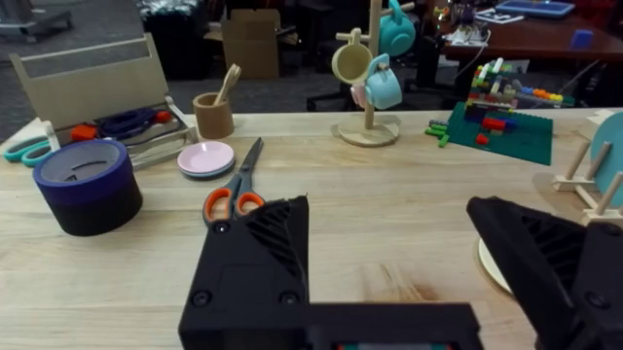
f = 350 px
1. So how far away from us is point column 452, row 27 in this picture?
About 56.6in
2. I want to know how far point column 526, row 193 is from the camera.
About 18.3in
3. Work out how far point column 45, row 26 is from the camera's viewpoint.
About 146.1in
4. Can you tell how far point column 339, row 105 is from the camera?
About 103.4in
